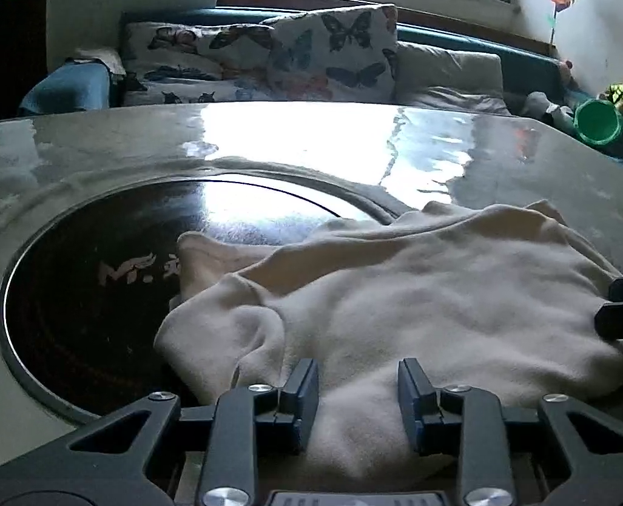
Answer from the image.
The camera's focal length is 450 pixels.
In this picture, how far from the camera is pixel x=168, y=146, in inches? about 16.3 in
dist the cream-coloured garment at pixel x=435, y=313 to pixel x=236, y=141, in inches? about 12.3 in
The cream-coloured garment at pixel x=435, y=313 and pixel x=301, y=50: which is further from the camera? pixel x=301, y=50
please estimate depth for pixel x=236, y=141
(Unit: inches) about 17.3 in
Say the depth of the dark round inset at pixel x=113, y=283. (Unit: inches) about 9.6 in
